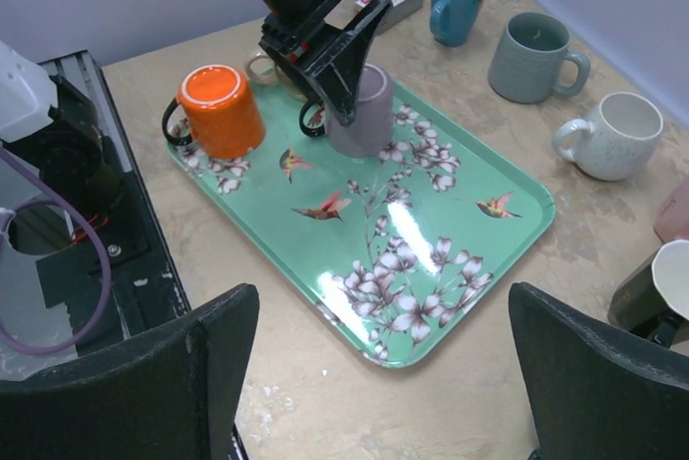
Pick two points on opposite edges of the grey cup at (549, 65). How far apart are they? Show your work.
True size ≈ 13.1 cm
Edge pixels: (497, 46), (587, 79)
Apparent size = √((587 - 497)² + (79 - 46)²) = 96 px
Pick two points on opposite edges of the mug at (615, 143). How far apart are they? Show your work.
True size ≈ 9.4 cm
Edge pixels: (592, 108), (634, 172)
Apparent size = √((634 - 592)² + (172 - 108)²) = 77 px
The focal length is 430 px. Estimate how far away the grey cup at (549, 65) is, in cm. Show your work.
Depth = focal length · true size / apparent size = 430 · 13.1 / 96 = 58.7 cm
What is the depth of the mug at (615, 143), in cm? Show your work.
Depth = focal length · true size / apparent size = 430 · 9.4 / 77 = 52.5 cm
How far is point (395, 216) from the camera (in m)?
0.529
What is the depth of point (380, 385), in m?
0.437
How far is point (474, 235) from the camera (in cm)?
51.9
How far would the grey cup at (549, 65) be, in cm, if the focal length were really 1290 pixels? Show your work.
Depth = focal length · true size / apparent size = 1290 · 13.1 / 96 = 176.0 cm
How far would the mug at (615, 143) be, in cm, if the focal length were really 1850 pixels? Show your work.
Depth = focal length · true size / apparent size = 1850 · 9.4 / 77 = 225.8 cm
